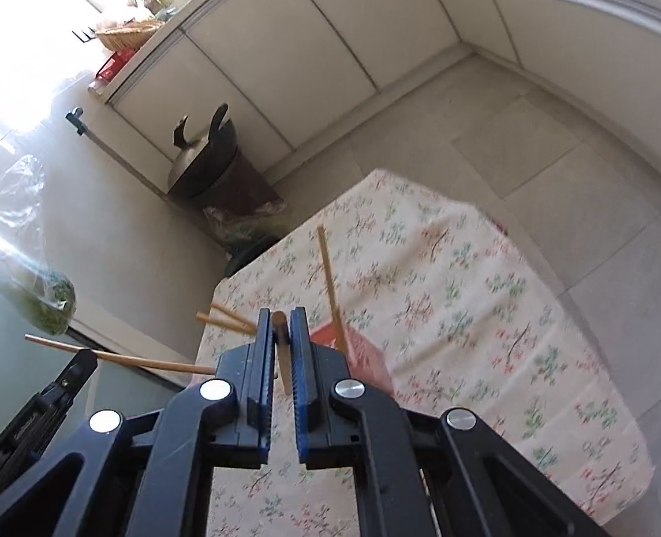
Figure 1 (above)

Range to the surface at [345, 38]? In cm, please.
103.7cm
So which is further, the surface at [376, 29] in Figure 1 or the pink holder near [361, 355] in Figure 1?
the surface at [376, 29] in Figure 1
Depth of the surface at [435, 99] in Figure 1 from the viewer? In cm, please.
113.8cm
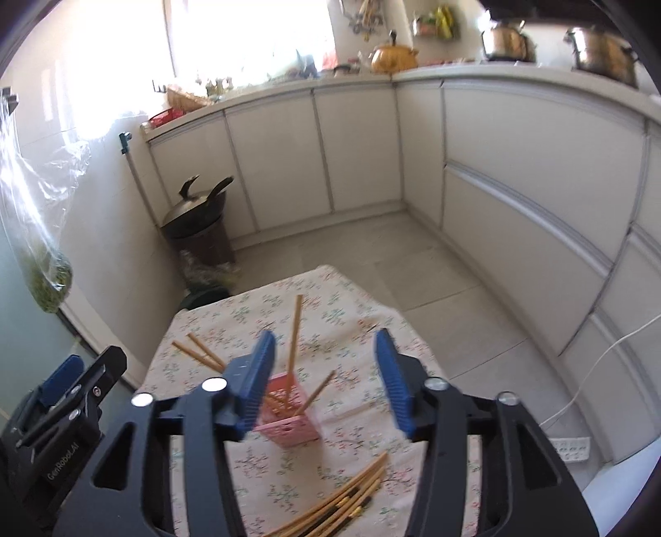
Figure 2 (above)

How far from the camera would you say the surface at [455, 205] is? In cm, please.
87.3cm
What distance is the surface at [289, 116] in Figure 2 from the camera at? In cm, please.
96.7cm
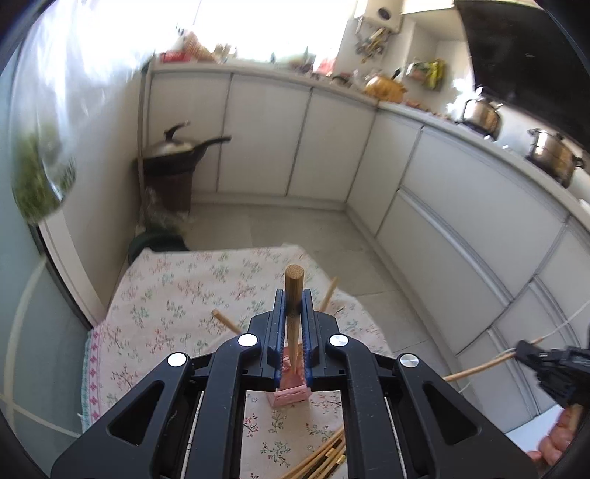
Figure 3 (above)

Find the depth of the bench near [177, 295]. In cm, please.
42.7cm
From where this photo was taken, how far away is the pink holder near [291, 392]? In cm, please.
25.2cm
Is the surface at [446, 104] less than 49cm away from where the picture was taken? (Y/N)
N
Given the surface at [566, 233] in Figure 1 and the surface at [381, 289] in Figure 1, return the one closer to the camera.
the surface at [381, 289] in Figure 1
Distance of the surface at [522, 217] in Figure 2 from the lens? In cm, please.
53.8cm
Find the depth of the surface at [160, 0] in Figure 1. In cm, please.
118.6cm
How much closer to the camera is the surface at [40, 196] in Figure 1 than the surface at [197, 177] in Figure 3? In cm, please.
73.9cm
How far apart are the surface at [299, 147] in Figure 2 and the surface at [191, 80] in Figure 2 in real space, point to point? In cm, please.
102.1cm
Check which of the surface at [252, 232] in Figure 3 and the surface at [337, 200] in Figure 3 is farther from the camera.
the surface at [337, 200] in Figure 3
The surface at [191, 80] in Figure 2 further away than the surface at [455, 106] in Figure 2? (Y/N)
Y
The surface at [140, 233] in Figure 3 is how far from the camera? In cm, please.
78.3cm
